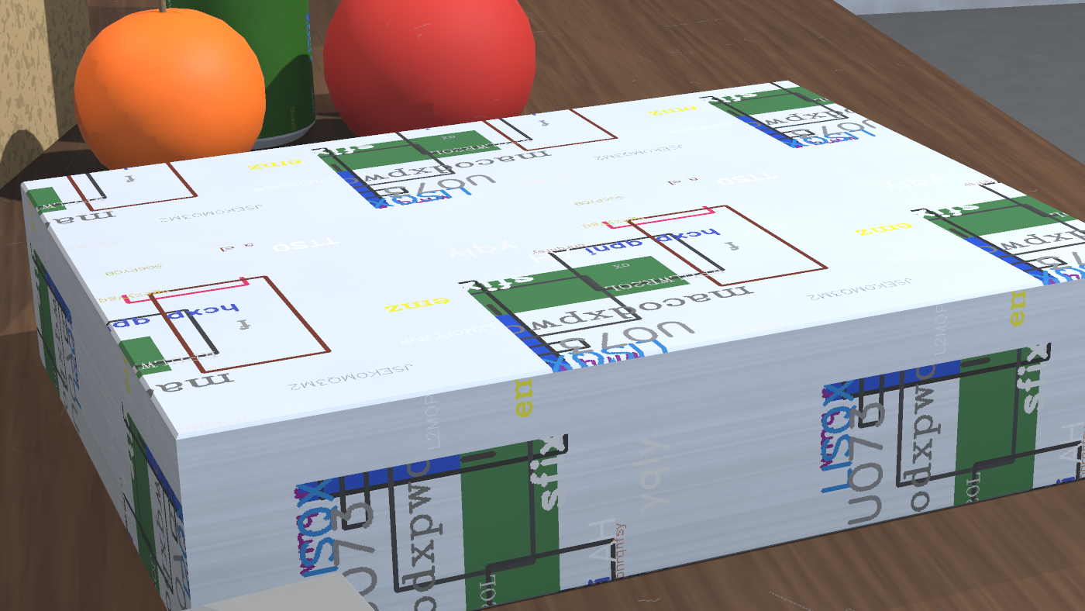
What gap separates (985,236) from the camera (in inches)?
20.77

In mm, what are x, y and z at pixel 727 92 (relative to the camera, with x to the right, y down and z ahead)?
(57, -65, 660)

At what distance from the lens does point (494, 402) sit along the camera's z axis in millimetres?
452

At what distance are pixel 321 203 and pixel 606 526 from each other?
14.0 cm

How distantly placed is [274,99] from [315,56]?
0.470ft

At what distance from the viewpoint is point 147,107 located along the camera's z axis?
0.724 metres

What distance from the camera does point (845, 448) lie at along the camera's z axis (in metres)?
0.490

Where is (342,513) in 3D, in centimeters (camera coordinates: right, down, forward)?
(-4.2, 4.3, 44.6)

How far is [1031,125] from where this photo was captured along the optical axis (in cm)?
358.7

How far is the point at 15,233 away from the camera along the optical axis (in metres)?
0.718

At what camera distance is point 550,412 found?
0.458 meters

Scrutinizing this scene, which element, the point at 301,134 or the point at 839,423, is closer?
the point at 839,423

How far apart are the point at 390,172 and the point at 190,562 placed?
0.179 m

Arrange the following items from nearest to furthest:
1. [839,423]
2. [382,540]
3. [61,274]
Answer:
[382,540] → [839,423] → [61,274]

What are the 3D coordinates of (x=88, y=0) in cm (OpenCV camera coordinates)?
(-22.2, -14.9, 105.3)

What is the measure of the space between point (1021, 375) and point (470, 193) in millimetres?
155

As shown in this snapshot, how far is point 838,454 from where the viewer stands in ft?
1.608

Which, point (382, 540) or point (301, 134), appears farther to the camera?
point (301, 134)

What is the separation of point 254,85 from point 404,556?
0.326 metres

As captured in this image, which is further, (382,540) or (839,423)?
(839,423)

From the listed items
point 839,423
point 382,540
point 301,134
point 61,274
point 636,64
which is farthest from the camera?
point 636,64

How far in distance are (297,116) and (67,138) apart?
92 mm

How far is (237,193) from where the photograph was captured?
0.575 metres
